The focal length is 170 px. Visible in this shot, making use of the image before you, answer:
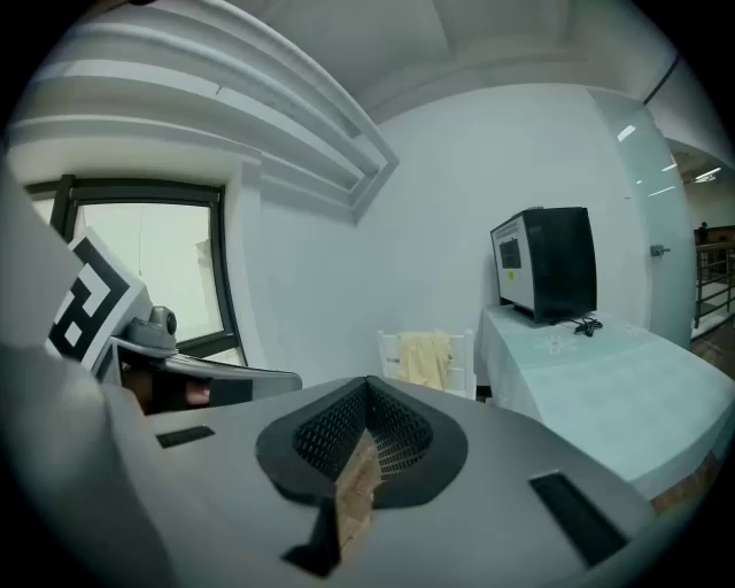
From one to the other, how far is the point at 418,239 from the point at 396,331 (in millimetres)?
771

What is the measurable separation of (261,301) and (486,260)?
135.4 centimetres

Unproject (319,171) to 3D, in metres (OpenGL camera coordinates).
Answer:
(-0.383, 0.969, -1.191)

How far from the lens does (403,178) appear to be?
1238 millimetres

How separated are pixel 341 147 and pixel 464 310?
56.93 inches

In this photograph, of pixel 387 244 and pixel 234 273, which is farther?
pixel 387 244

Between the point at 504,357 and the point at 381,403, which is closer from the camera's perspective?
the point at 381,403

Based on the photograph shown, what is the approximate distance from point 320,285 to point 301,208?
533 millimetres

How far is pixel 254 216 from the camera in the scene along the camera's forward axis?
70.9 centimetres

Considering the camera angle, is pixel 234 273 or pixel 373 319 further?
pixel 373 319

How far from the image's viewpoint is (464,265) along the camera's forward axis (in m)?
1.120

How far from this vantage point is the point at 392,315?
1.447 metres

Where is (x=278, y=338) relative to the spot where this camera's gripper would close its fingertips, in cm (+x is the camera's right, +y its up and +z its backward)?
(-41.6, -16.0, -64.8)

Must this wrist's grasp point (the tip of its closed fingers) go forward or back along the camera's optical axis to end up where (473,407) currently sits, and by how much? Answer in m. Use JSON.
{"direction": "back", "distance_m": 0.043}

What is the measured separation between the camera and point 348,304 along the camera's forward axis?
1.319m

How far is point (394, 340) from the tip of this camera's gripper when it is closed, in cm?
57.7

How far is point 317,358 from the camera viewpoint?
100.9cm

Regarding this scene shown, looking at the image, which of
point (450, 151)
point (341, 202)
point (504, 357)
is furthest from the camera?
point (341, 202)

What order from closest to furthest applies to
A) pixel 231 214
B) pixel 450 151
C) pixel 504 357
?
pixel 504 357 → pixel 231 214 → pixel 450 151

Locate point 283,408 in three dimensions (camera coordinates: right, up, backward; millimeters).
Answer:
(-38, -51, -65)

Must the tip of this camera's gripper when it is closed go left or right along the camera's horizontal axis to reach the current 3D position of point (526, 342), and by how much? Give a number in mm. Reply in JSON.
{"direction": "right", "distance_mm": 576}

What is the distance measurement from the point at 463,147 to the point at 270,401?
64.11 inches

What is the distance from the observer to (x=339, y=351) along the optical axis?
1169 mm

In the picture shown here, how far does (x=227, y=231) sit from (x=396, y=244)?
114.6cm

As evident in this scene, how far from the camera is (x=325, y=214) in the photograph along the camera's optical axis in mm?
1225

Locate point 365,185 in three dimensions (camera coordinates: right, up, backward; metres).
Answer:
(-0.019, 0.970, -1.413)

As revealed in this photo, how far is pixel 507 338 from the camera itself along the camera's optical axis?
56.3 centimetres
